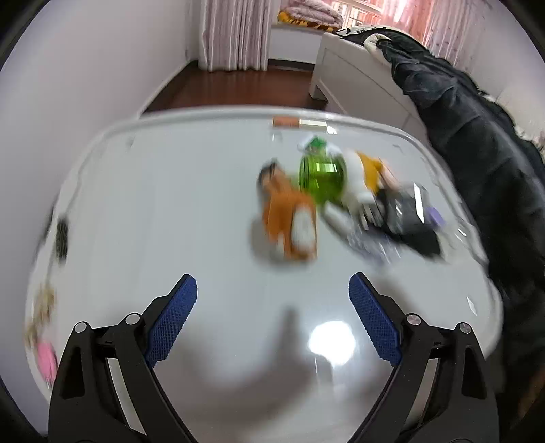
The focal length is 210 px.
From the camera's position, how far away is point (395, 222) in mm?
195

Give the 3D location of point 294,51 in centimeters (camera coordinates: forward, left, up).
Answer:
(138.7, -18.3, 149.5)

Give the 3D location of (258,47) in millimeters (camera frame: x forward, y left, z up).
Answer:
(1233, 119, 1382)

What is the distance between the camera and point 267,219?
0.174 meters

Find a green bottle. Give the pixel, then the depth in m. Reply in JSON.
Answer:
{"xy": [322, 179], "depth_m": 0.201}

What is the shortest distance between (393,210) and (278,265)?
0.438ft

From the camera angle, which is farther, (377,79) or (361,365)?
(377,79)

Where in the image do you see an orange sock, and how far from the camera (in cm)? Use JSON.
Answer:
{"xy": [290, 222], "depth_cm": 16.3}

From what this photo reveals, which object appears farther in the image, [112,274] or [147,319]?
[112,274]

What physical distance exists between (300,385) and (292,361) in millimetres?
23

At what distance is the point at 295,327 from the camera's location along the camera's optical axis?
0.151 m

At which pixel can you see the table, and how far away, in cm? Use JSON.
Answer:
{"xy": [170, 211], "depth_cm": 19.5}

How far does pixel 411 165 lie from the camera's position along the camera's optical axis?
0.973 feet

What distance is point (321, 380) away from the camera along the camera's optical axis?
0.126 metres

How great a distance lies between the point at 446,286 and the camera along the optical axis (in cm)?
17.9

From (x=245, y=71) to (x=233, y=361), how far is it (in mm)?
1902

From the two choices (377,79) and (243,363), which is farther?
(377,79)

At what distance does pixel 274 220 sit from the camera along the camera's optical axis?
168mm

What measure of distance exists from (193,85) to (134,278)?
5.075 ft

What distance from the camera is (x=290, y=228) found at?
16.2 centimetres
